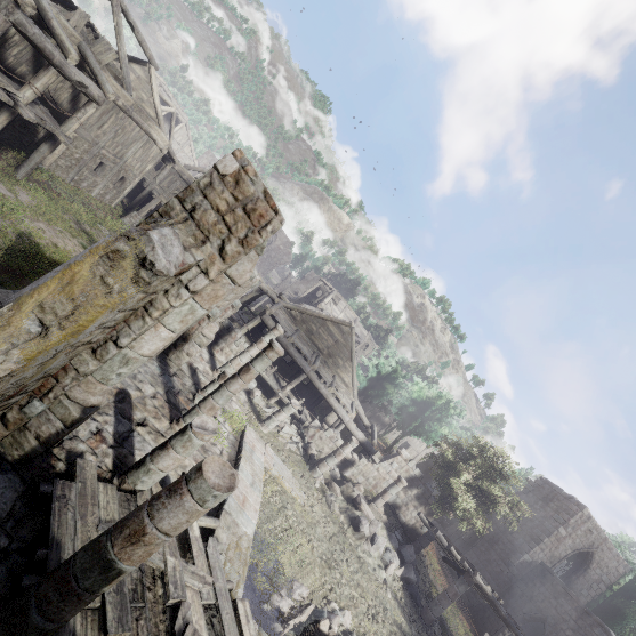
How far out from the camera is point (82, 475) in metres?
6.46

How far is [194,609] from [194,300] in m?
5.38

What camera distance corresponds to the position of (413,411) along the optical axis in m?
34.3

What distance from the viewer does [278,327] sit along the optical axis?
17.7 m

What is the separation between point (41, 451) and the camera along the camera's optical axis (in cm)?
595

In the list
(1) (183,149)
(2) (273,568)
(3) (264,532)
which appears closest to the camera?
(2) (273,568)

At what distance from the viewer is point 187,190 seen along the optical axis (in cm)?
560

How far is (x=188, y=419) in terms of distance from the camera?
422 inches

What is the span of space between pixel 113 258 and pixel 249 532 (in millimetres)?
8341

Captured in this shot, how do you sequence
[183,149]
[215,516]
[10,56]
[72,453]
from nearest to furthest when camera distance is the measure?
1. [72,453]
2. [215,516]
3. [10,56]
4. [183,149]

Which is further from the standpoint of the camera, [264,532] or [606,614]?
[606,614]

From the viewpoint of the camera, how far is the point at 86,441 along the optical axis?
7567mm

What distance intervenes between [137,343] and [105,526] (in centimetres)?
310

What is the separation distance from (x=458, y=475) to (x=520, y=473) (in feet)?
112

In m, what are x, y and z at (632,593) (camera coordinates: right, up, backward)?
(21.59, -18.95, -24.52)

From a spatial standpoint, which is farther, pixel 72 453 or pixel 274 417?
pixel 274 417

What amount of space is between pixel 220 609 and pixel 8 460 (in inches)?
179

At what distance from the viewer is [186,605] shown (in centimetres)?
605

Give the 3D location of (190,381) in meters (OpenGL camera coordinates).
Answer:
(-5.18, -2.61, -14.72)

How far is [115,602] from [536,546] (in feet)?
91.2

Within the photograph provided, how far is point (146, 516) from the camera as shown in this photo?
3.90 m

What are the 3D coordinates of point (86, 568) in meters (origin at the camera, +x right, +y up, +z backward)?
(-2.48, -2.68, -3.83)

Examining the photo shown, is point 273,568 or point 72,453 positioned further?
point 273,568
